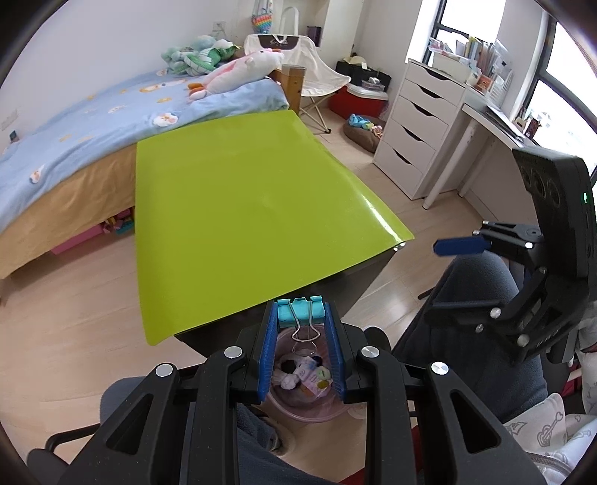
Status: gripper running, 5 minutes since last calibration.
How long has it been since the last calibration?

5 minutes

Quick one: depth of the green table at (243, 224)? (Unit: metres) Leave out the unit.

0.355

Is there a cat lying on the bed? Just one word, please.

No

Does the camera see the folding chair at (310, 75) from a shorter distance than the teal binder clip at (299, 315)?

No

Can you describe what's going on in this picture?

A gripper holds a teal binder clip over a pink bin in a bedroom, with a bright green-topped table, a bed and a white drawer unit beyond it.

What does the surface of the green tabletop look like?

It is plain and smooth with a slight shine.

